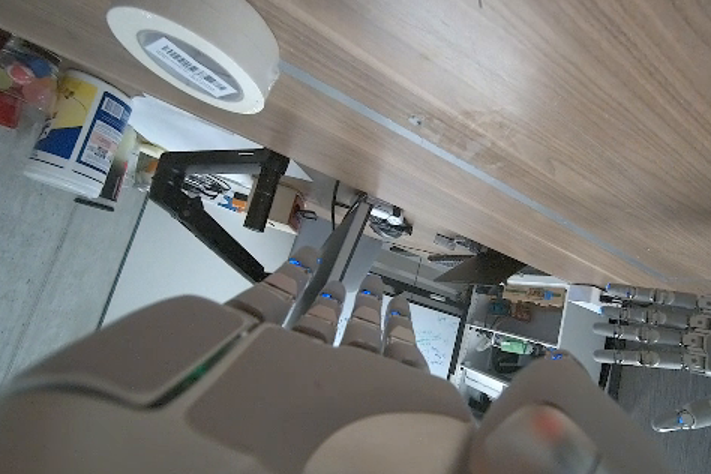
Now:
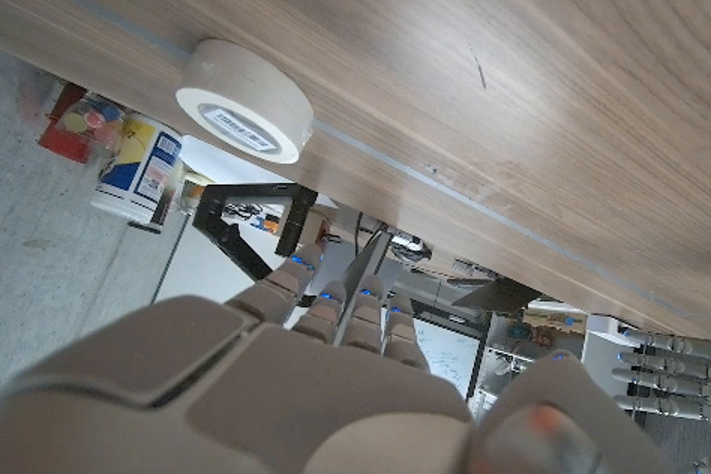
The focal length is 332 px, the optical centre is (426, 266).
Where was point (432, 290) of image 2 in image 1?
[412, 269]
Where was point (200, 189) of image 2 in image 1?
[156, 161]
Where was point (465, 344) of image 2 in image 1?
[446, 322]
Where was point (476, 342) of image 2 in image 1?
[456, 320]
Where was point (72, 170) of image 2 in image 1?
[1, 138]
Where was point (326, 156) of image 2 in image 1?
[297, 111]
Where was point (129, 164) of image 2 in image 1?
[69, 128]
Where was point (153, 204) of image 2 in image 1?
[101, 176]
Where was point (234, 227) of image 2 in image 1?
[197, 200]
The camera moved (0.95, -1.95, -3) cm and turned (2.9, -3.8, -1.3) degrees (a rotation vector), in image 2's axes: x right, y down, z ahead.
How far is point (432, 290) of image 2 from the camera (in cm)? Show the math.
In image 1: (412, 269)
Lens distortion: small
Without the rotation = (412, 269) rotated by (-2.9, 3.8, 1.3) degrees = (434, 286)
Parallax in y = 286 - 290 = -4 px, too small to triangulate
Depth ≈ 225.3 cm
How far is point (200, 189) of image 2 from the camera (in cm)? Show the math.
In image 1: (156, 161)
Lens distortion: small, but non-square pixels can throw off triangulation
Depth ≈ 119.3 cm
